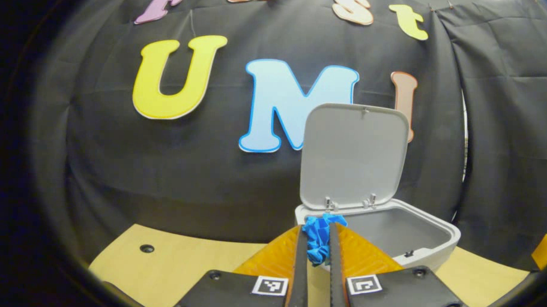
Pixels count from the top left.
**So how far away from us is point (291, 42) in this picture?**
60.6 centimetres.

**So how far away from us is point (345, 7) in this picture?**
59.3 centimetres.

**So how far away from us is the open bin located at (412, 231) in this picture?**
27.9 centimetres.

